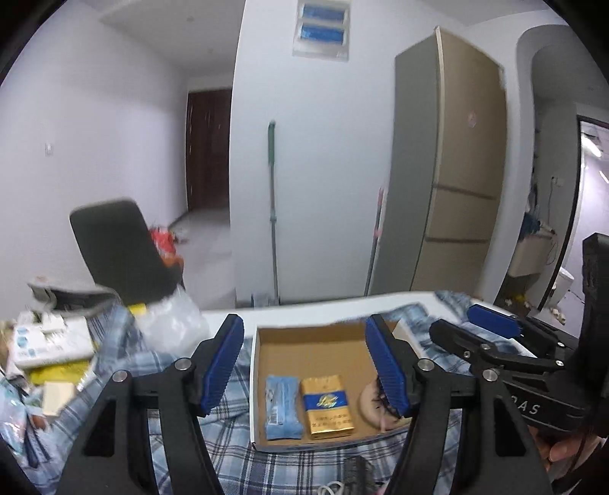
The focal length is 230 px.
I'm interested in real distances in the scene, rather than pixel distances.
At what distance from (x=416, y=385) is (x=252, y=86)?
139.2cm

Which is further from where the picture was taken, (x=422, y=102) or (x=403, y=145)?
(x=403, y=145)

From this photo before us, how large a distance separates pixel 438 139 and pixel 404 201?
423 millimetres

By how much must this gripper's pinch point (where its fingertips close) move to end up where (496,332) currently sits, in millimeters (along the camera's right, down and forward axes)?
(174, 33, 18)

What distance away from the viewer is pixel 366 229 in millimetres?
1446

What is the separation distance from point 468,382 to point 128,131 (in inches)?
108.39

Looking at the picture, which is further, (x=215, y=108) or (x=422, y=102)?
(x=215, y=108)

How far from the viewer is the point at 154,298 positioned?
82.2 cm

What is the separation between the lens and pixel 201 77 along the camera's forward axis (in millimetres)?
2757

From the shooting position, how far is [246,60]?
925 millimetres

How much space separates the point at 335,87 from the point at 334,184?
0.59 metres

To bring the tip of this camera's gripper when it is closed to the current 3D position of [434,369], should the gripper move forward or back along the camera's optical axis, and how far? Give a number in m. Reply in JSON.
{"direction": "back", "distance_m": 0.060}

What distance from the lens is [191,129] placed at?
3.14m

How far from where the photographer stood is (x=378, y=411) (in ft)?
0.76

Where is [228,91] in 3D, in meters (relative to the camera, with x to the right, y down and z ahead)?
(-1.221, -2.679, 2.963)

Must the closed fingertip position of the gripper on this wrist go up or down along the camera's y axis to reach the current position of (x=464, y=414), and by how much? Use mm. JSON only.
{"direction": "down", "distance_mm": 26}

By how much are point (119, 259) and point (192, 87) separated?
147.73 inches

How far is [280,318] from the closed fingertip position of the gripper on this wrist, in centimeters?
31.2

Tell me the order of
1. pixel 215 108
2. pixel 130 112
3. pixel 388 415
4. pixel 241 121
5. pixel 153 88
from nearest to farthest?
pixel 388 415 → pixel 241 121 → pixel 130 112 → pixel 153 88 → pixel 215 108

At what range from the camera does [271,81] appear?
1.01m

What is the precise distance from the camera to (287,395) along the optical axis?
24.4 cm

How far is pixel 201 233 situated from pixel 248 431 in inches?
119.52

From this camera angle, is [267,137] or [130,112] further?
[130,112]

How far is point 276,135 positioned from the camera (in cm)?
114.9

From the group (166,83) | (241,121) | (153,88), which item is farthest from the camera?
(166,83)

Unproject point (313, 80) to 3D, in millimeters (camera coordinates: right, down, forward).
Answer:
(54, -984, 1030)

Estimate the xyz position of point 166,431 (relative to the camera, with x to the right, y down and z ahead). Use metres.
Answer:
(-0.039, 0.050, 0.044)
